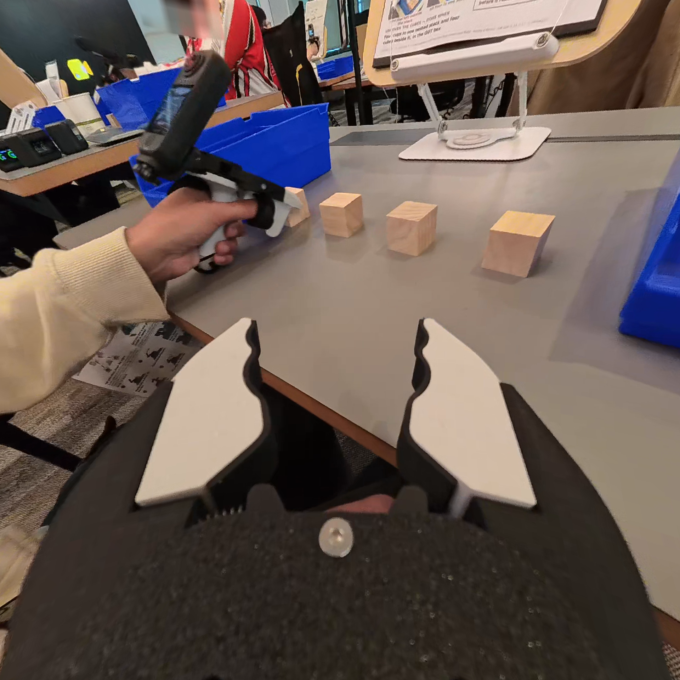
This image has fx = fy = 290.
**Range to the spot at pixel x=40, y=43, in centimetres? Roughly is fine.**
About 246 cm

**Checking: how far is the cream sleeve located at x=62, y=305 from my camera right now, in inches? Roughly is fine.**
About 10 in

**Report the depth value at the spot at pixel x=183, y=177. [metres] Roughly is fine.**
About 0.31 m

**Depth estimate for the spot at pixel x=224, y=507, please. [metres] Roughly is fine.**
About 0.07 m

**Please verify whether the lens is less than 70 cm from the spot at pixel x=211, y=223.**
Yes

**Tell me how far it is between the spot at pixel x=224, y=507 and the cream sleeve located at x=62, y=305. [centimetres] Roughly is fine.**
About 32 cm

